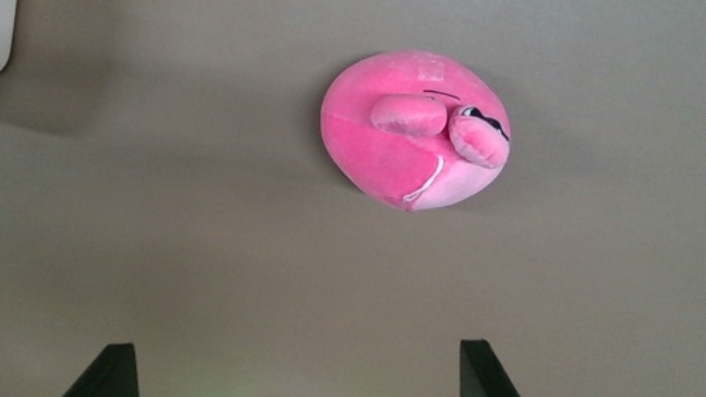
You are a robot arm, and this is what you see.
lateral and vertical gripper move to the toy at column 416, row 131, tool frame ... right by 77 mm, up by 45 mm
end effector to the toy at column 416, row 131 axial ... 275 mm
